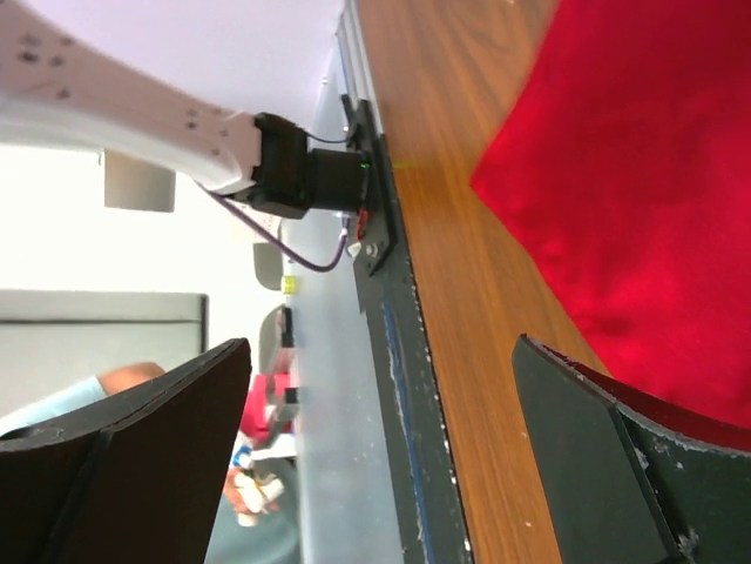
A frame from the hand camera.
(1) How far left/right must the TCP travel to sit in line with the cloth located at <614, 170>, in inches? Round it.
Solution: 4 inches right
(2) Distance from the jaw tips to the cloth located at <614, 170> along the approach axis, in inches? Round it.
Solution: 3 inches
